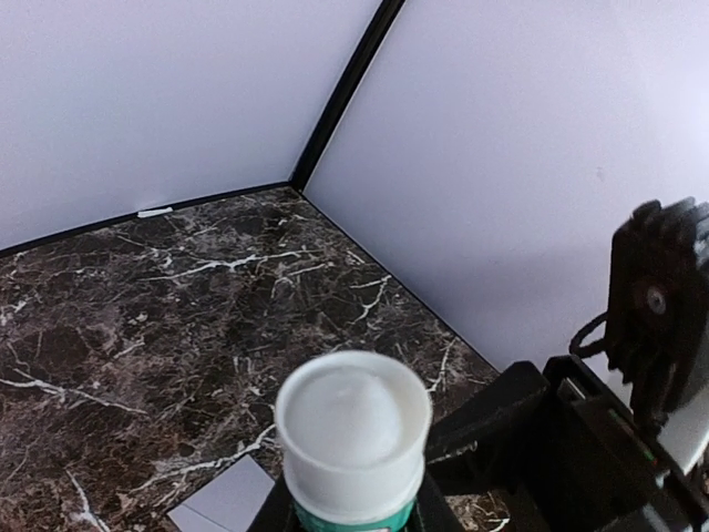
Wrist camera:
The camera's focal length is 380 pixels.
which of the spot at (116, 51) and the spot at (535, 380) does the camera see from farther away
The spot at (116, 51)
Of the spot at (54, 318) and the spot at (311, 248), which lies nearer to the camera?
The spot at (54, 318)
Find the depth of the spot at (227, 300). I need it in centimetres.
Roughly 50.1 cm
How far back from the lens is the spot at (406, 60), in centimetres?
Roughly 66.8 cm
Tell me how far into the scene the spot at (349, 215) sits, measured from the camera. I need it in centimetres.
Roughly 84.2 cm
